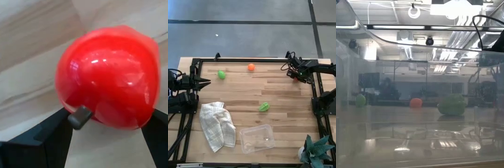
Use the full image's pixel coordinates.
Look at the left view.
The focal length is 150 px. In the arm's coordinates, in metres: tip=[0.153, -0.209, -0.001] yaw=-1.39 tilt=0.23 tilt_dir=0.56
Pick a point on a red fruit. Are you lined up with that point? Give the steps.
Red fruit: at (108, 76)
Where the gripper would land: (108, 110)
Offset right in the picture ≈ -0.001 m
Offset up in the picture ≈ 0.029 m
Picture right, in the arm's axes = (cos(yaw), sin(yaw)) = (cos(-1.39), sin(-1.39)) = (0.180, -0.984)
Picture up, in the arm's axes = (-sin(yaw), cos(yaw)) = (0.984, 0.180)
Move = offset right × picture right + offset up × picture up = -0.001 × (0.180, -0.984) + 0.029 × (0.984, 0.180) = (0.028, 0.006) m
New position = tip + move = (0.153, -0.209) + (0.028, 0.006) = (0.181, -0.203) m
Length of the move = √(0.028² + 0.006²) = 0.029 m
Lined up (within 0.02 m)? 0.029 ≥ 0.02, so no
